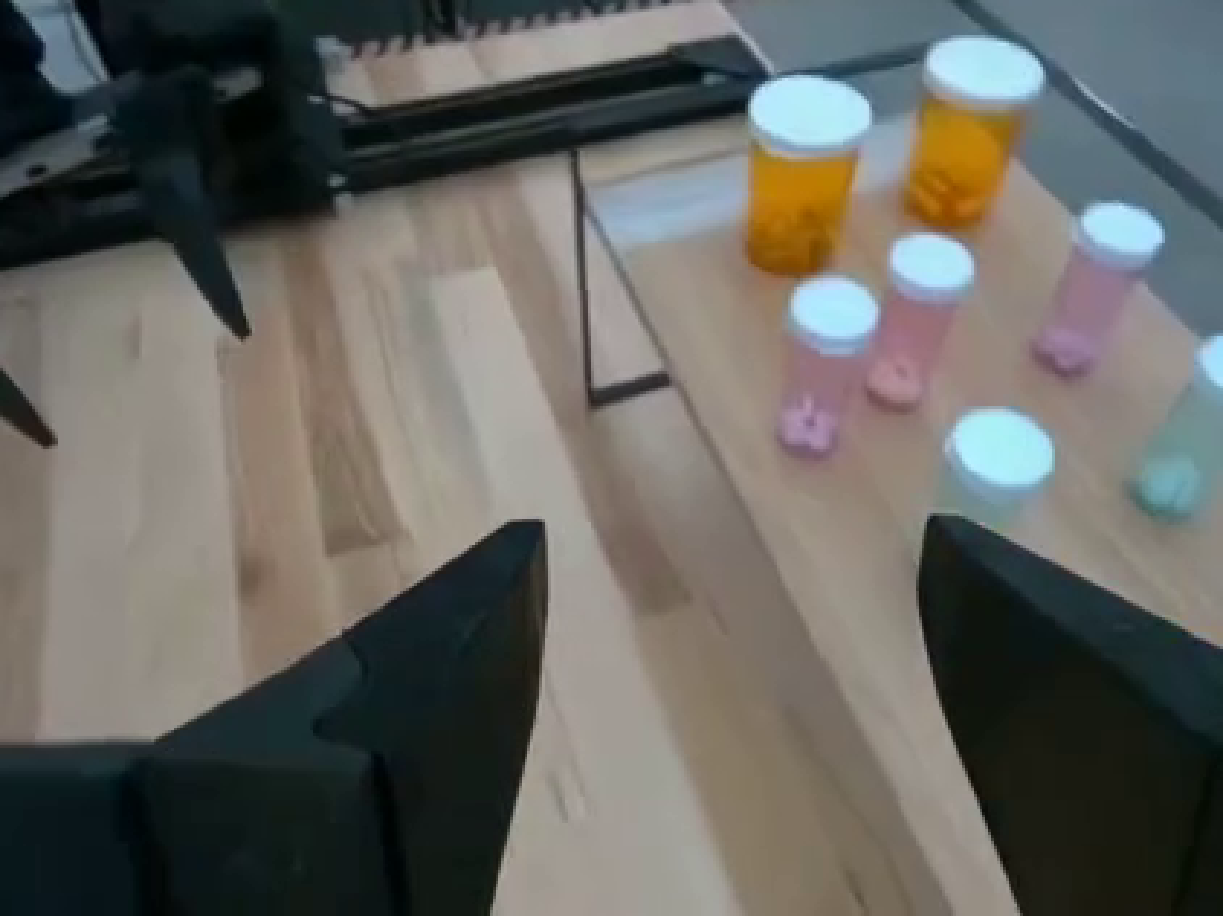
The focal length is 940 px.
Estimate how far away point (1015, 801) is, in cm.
8.4
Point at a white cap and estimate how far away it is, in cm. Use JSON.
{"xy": [807, 114], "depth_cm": 34.3}
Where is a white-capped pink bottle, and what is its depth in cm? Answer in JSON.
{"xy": [1117, 230], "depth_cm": 30.6}
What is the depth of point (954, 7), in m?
2.565
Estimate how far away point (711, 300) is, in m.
0.374
